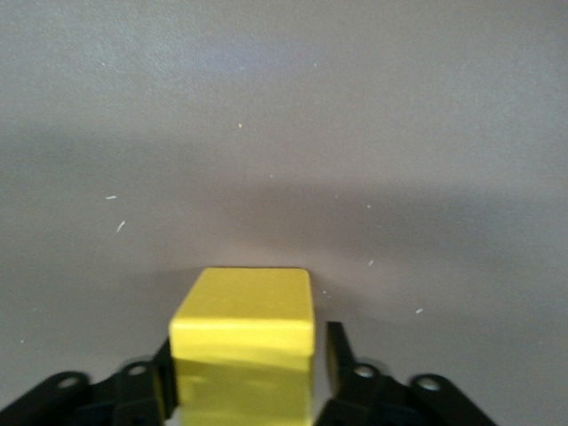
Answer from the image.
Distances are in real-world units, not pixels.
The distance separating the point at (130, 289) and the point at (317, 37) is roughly 0.14 m.
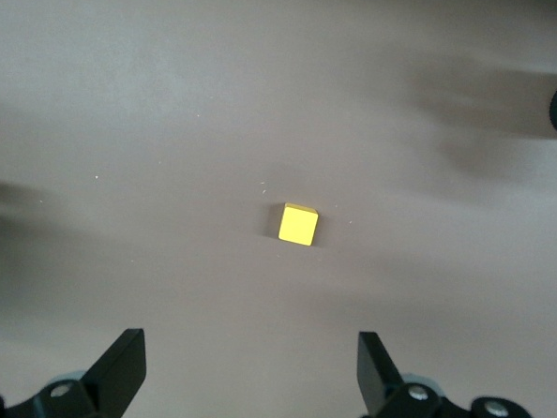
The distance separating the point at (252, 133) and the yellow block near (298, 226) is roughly 0.16 m.
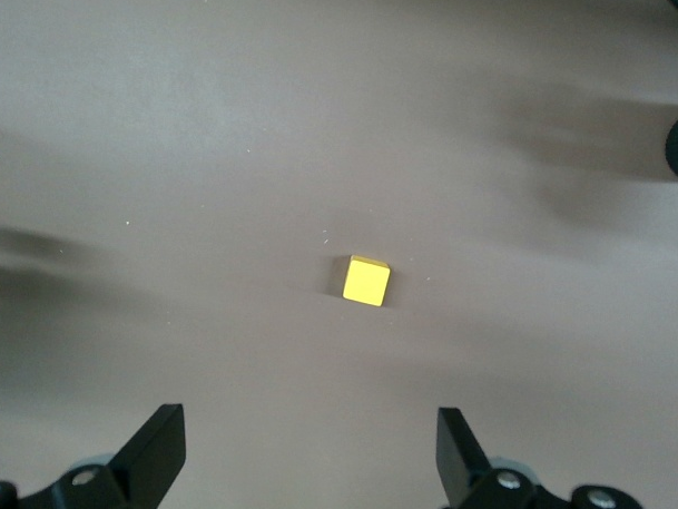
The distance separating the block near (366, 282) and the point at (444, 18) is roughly 0.34 m.
